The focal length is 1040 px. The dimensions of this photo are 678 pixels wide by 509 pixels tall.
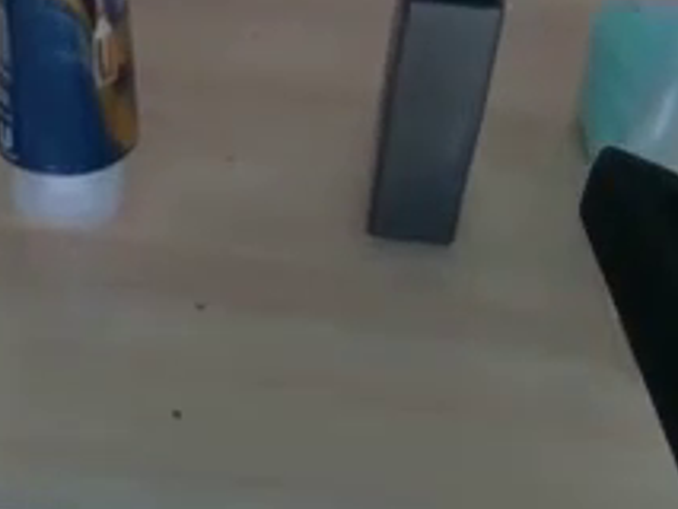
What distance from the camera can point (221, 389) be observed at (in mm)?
321

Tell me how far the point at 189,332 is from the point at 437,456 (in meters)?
0.086

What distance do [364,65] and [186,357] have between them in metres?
0.216

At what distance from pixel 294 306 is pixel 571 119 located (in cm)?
18.4

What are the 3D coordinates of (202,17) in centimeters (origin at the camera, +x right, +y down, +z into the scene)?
(-6.9, -12.0, 52.3)

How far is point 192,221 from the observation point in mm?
386

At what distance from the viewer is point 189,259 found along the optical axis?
1.204 feet

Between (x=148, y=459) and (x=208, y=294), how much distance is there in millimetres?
75

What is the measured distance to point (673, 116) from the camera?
42.1cm

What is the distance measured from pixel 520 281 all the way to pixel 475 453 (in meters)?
0.084

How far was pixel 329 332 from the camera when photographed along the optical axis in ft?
1.140

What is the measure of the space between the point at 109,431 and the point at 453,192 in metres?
0.149

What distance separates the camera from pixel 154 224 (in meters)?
0.381

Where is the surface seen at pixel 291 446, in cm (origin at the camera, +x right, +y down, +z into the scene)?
(-1.5, 5.6, 30.7)

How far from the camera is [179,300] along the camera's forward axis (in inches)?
13.77

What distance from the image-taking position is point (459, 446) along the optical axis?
0.318 meters

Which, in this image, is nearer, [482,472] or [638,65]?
[482,472]

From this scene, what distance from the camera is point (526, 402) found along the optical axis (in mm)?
336

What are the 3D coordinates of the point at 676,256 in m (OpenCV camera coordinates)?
(0.033, 0.000, 0.113)
